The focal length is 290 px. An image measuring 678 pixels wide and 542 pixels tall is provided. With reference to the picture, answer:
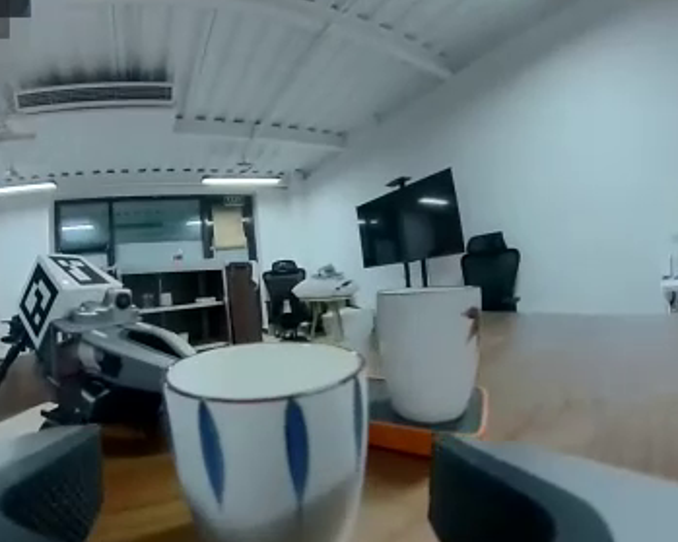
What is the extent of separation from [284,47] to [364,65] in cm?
84.5

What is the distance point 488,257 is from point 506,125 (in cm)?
115.5

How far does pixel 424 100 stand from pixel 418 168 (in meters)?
0.76

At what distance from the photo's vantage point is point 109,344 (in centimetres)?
17.0

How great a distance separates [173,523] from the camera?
110 mm

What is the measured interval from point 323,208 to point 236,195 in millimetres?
1556

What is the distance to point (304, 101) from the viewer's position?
3.26 meters

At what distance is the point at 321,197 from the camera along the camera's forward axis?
485.3 cm

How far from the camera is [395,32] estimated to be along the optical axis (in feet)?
7.53

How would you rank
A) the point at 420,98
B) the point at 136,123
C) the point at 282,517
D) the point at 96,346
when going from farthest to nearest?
1. the point at 420,98
2. the point at 136,123
3. the point at 96,346
4. the point at 282,517

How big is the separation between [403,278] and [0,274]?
583.4cm

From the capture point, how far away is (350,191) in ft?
13.87

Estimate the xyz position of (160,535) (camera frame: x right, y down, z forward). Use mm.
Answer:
(-85, 141, 99)

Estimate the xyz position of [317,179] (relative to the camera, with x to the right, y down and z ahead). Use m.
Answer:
(-0.327, -1.561, 4.959)

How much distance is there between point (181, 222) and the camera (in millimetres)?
4438

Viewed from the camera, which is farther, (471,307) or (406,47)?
(406,47)

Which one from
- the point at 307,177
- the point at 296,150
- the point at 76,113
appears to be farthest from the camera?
the point at 307,177

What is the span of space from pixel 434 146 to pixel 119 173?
460.0cm

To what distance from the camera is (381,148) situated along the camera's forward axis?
3.69 meters

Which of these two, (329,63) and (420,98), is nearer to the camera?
(329,63)

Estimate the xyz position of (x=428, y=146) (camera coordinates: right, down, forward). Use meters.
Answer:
(0.988, -1.316, 3.118)

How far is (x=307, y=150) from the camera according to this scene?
4501 mm

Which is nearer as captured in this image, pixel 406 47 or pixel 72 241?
pixel 406 47
